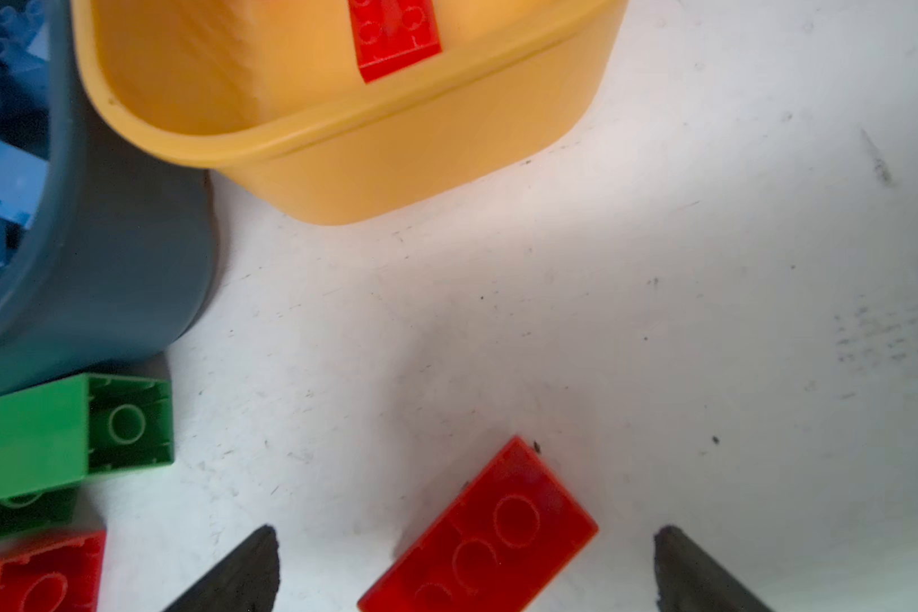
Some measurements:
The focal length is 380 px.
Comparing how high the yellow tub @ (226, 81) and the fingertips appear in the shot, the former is higher.
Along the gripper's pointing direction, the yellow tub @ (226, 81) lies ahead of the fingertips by 4.6 in.
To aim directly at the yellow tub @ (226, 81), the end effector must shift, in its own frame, up.
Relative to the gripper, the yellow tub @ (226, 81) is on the left.
